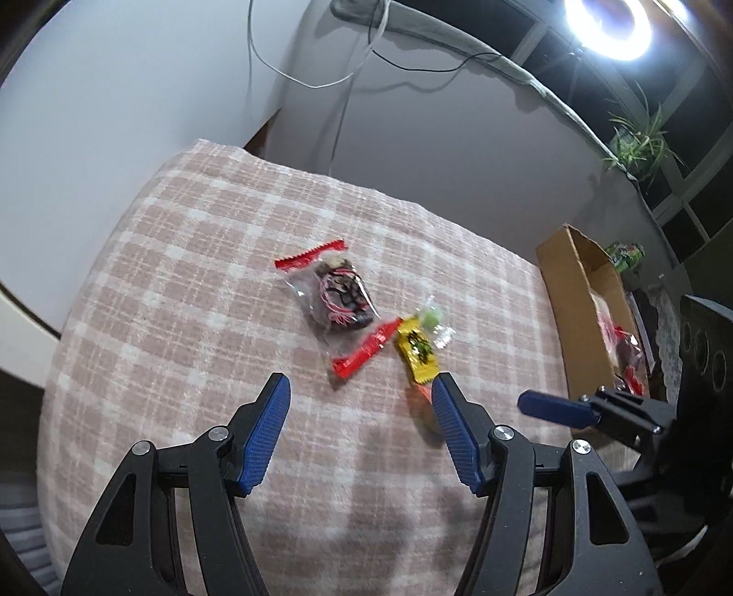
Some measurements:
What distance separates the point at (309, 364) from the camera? Estimated at 17.1 cm.
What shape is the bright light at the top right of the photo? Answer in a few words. A ring
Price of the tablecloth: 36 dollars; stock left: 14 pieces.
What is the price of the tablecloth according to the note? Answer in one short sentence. The tablecloth costs 36 dollars.
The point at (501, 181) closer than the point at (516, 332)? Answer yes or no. No.
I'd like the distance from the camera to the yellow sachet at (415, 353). Close to 19.1 cm.
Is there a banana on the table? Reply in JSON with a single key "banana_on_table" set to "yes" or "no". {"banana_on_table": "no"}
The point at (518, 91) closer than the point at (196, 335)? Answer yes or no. No.
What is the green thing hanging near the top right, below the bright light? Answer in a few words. A leafy plant
